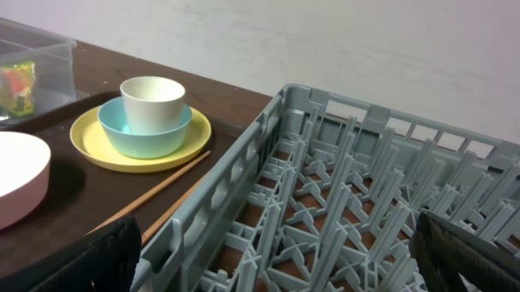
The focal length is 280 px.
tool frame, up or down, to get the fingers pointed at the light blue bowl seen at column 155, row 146 down
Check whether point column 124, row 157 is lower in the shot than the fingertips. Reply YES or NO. NO.
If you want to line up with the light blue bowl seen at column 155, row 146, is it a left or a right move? left
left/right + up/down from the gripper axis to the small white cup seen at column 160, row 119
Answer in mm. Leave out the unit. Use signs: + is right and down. (-139, 52)
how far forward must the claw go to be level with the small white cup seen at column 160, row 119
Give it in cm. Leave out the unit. 24.8
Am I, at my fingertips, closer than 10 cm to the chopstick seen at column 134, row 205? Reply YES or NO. NO.
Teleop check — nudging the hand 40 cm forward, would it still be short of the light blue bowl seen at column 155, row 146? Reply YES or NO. NO.
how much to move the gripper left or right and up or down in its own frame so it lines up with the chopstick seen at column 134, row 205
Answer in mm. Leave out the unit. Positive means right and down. (-148, 119)
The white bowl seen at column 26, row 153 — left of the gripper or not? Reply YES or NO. YES.
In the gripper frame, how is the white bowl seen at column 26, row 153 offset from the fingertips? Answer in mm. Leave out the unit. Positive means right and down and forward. (-264, 68, 187)
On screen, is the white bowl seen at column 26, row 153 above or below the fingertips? Above.
